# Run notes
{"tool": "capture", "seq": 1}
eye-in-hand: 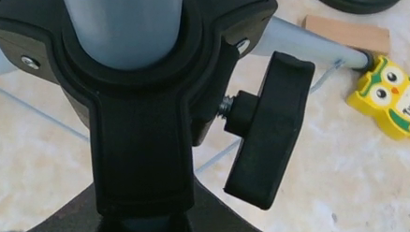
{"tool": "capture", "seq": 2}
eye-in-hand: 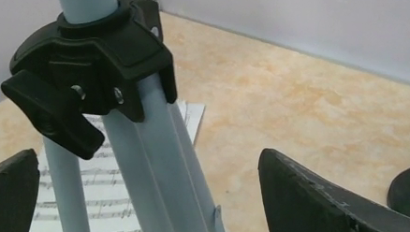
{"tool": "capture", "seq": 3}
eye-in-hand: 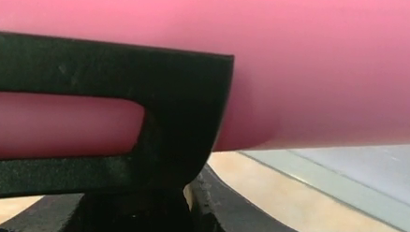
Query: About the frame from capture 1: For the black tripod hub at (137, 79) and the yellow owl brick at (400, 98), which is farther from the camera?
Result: yellow owl brick
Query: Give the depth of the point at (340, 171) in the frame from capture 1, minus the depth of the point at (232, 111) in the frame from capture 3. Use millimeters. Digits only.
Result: 275
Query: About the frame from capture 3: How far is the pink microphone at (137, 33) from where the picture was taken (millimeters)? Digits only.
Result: 59
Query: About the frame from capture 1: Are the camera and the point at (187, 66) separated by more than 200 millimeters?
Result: no
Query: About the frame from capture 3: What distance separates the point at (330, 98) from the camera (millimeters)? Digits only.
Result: 73
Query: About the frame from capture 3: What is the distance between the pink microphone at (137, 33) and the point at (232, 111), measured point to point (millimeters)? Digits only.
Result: 22
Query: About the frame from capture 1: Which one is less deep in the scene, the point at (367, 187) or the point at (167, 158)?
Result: point at (167, 158)
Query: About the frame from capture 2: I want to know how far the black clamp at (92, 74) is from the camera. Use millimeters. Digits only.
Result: 137
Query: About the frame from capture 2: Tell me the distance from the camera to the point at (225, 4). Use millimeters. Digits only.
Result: 797
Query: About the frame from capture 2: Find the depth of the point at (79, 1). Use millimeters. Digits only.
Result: 131
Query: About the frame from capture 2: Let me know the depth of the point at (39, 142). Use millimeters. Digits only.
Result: 599
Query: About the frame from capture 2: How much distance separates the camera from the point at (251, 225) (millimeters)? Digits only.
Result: 448
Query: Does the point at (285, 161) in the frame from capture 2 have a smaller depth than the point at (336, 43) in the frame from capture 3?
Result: no
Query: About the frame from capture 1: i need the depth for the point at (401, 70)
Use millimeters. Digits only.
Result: 362
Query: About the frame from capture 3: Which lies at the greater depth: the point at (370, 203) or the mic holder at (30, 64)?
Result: point at (370, 203)
